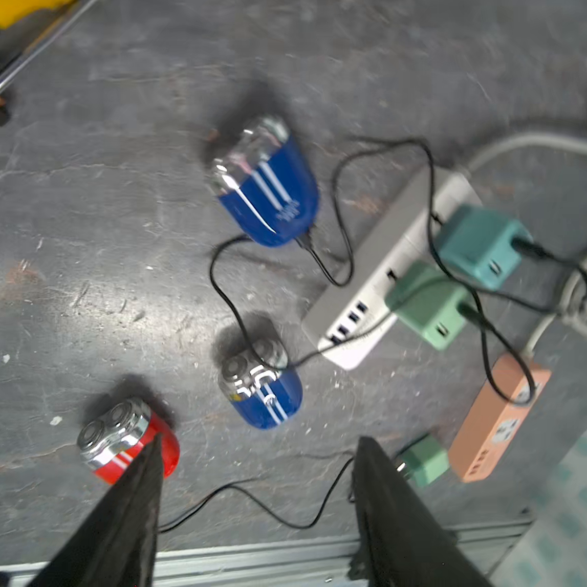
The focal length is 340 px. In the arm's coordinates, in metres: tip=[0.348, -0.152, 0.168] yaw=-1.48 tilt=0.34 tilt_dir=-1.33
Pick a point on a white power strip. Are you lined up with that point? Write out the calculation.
White power strip: pixel (348, 308)
Spot straight below the gripper: (178, 255)
Gap right in the image ~ 0.118 m
Gap up in the image ~ -0.044 m
Image right, in the arm's axes = (cos(yaw), sin(yaw)) = (cos(-1.48), sin(-1.48)) = (0.091, -0.996)
Image up, in the arm's axes = (-sin(yaw), cos(yaw)) = (0.996, 0.091)
Move = gap right * image right + gap up * image up = 0.118 * (0.091, -0.996) + (-0.044) * (0.996, 0.091) = (-0.033, -0.122) m
Goal = tip + move = (0.348, -0.152) + (-0.033, -0.122) = (0.315, -0.274) m
Distance to move = sqrt((-0.033)**2 + (-0.122)**2) = 0.126 m
Lined up (within 0.02 m)? 0.126 >= 0.02, so no
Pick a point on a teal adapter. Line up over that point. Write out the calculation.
Teal adapter: pixel (474, 240)
Spot straight below the gripper: (178, 255)
Gap right in the image ~ 0.184 m
Gap up in the image ~ 0.009 m
Image right, in the arm's axes = (cos(yaw), sin(yaw)) = (cos(-1.48), sin(-1.48)) = (0.091, -0.996)
Image up, in the arm's axes = (-sin(yaw), cos(yaw)) = (0.996, 0.091)
Move = gap right * image right + gap up * image up = 0.184 * (0.091, -0.996) + 0.009 * (0.996, 0.091) = (0.026, -0.182) m
Goal = tip + move = (0.348, -0.152) + (0.026, -0.182) = (0.374, -0.334) m
Distance to move = sqrt(0.026**2 + (-0.182)**2) = 0.184 m
Lined up already (within 0.02 m)? 0.184 >= 0.02, so no
